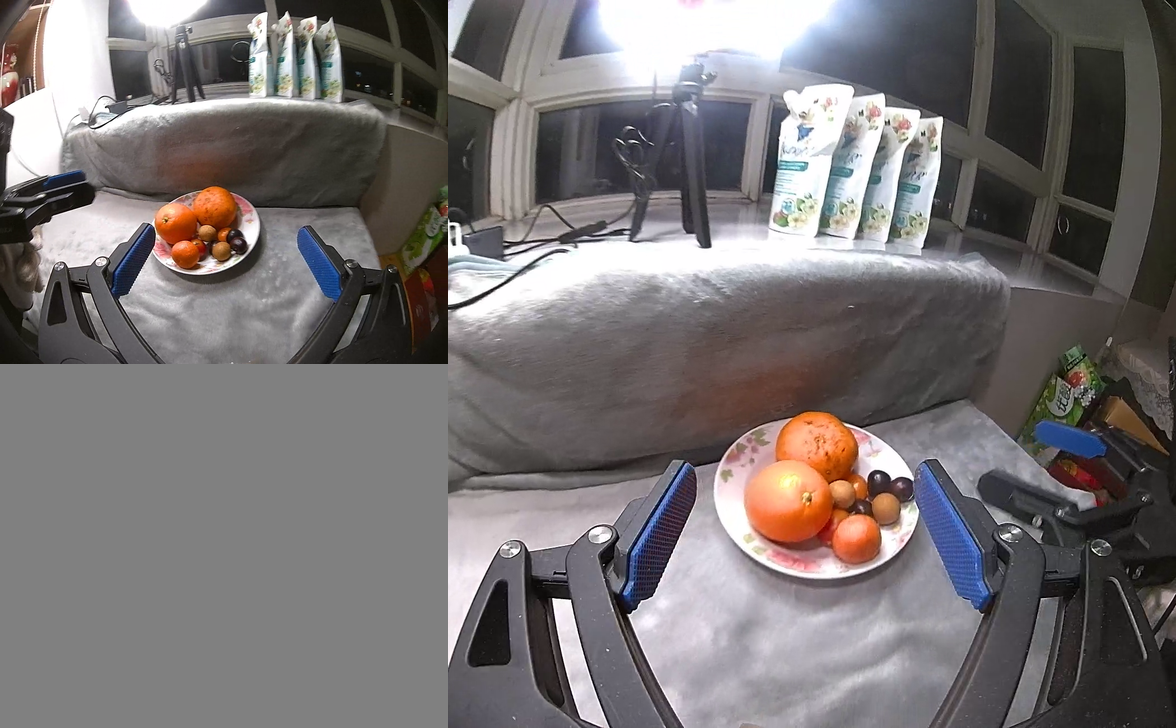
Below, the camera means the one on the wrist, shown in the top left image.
In this image, the depth of point (209, 183) is roughly 32.1 centimetres.
Of the two, point (268, 202) and the small mandarin at pixel (185, 254), the farther is point (268, 202).
Seen from the camera, the white floral-rimmed ceramic plate at pixel (249, 224) lies at a depth of 26.5 centimetres.
